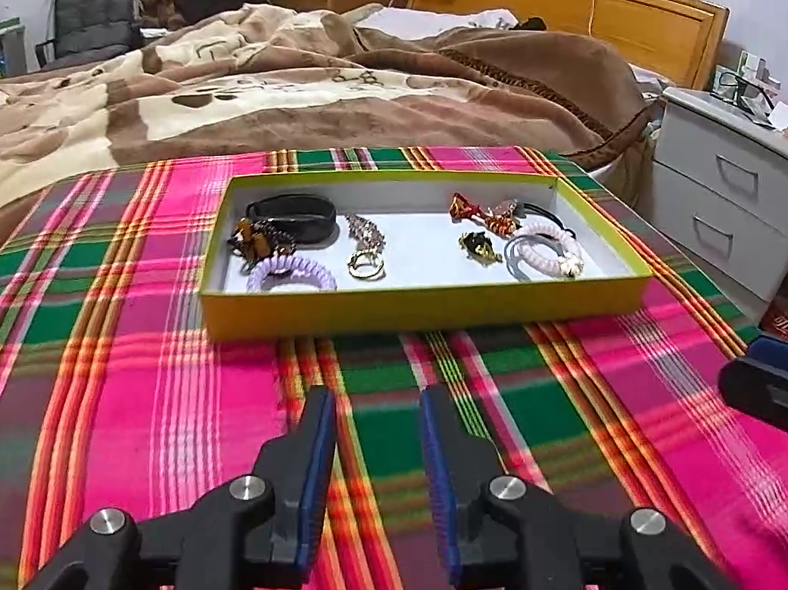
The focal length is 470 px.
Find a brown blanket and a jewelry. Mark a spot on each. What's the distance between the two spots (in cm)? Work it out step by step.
Brown blanket: pixel (569, 82), depth ≈ 89.4 cm
Jewelry: pixel (300, 270), depth ≈ 29.4 cm
Difference across the image ≈ 62.7 cm
Depth difference = 89.4 - 29.4 = 60.0 cm
Straight-line distance = √(difference across the image² + depth difference²) = √(62.7² + 60.0²) = 86.8 cm
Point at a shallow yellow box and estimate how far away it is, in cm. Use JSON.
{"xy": [431, 300], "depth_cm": 25.2}
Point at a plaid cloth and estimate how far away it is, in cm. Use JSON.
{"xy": [77, 386], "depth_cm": 20.8}
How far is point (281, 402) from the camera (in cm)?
21.8
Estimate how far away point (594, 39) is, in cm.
87.5
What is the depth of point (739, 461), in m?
0.188
